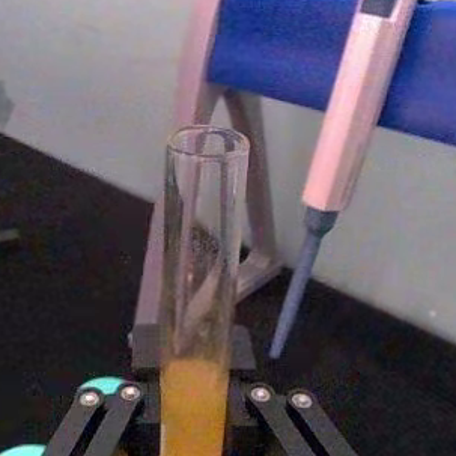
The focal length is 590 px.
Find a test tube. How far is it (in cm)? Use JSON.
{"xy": [205, 176], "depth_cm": 11.3}
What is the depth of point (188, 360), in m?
0.13
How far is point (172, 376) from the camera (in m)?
0.13
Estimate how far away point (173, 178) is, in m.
0.12
